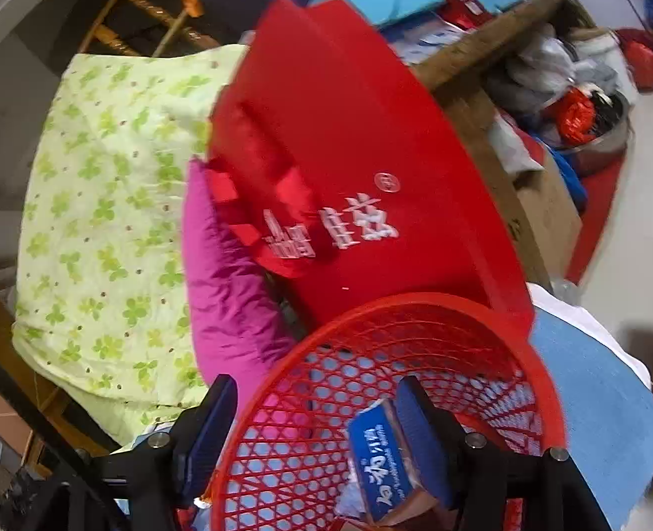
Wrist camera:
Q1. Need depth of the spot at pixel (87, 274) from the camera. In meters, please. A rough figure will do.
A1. 0.89 meters

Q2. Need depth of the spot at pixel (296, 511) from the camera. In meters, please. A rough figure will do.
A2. 0.20 meters

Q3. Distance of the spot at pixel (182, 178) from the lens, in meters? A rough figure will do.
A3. 0.65 meters

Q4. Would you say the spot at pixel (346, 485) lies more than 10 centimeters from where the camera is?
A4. Yes

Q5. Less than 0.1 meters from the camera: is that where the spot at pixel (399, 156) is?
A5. No

